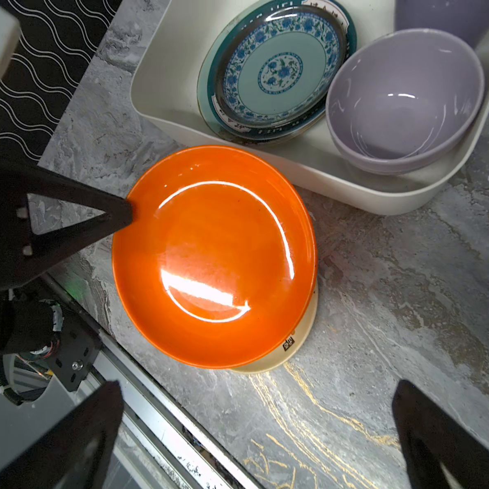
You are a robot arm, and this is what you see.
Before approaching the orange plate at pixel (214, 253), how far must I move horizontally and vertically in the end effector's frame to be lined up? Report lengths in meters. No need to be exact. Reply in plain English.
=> Aligning the claw with the orange plate at pixel (214, 253) in gripper coordinates takes 0.03 m left and 0.02 m down.
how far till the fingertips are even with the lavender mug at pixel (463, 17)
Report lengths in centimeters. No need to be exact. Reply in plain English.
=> Ignoring sideways offset, the lavender mug at pixel (463, 17) is ahead of the fingertips along the gripper's axis by 21 cm.
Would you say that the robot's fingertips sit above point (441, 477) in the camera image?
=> Yes.
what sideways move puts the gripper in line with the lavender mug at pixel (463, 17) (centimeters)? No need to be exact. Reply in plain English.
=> The left/right displacement of the lavender mug at pixel (463, 17) relative to the tool tip is 17 cm right.
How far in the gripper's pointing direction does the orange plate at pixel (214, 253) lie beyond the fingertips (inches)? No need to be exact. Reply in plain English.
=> Along where the gripper points, the separation between its tips and the orange plate at pixel (214, 253) is 5 in.
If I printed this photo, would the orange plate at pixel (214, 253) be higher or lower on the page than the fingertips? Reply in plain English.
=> In the photo, the orange plate at pixel (214, 253) appears higher than the fingertips.
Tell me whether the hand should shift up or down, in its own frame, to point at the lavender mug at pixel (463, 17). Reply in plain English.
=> In the gripper's own frame, the vertical direction toward the lavender mug at pixel (463, 17) is up.
